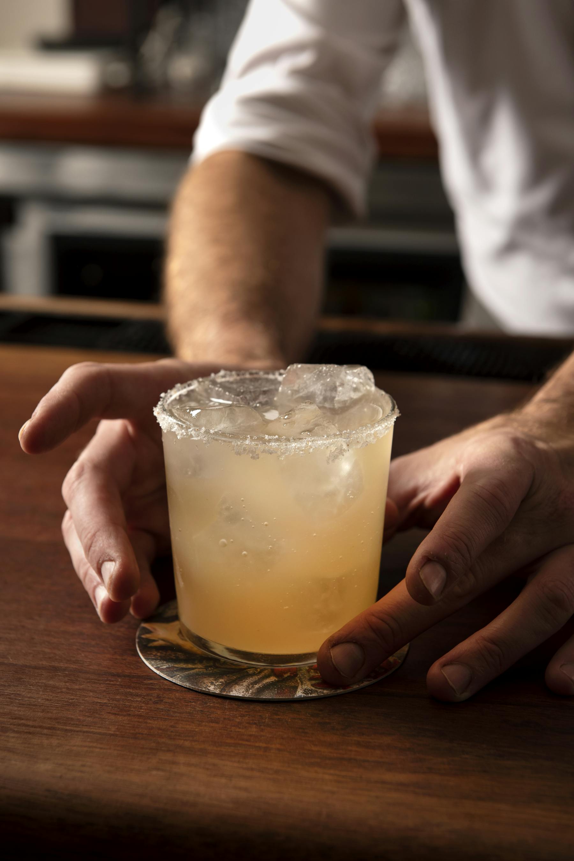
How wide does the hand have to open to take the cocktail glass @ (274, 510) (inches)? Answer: 3 inches.
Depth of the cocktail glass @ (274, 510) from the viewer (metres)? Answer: 0.44 metres.
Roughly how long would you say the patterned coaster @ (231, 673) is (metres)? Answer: 0.09 metres.
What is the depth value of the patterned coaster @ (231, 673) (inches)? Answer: 18 inches.
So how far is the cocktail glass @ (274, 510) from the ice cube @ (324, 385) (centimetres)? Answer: 7 centimetres.
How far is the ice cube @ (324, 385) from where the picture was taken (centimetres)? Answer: 49 centimetres.
